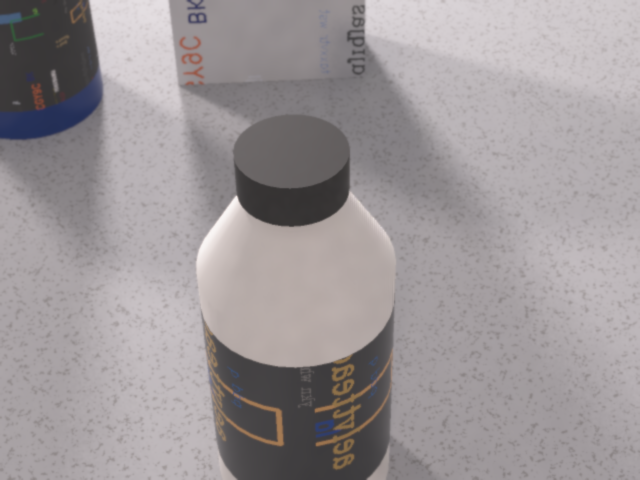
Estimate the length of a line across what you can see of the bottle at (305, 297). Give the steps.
Real size ≈ 5.4 cm
Edge pixels: (199, 297), (394, 297)
Size in pixels = 394 - 199 = 195 px
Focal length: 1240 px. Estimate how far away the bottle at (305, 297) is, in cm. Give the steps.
Depth = focal length · real size / size in pixels = 1240 · 5.4 / 195 = 34.3 cm
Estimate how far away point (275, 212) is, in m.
0.314
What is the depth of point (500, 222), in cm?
49.0
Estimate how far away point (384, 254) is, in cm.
33.9
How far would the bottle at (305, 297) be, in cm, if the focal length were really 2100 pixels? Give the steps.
Depth = focal length · real size / size in pixels = 2100 · 5.4 / 195 = 58.2 cm
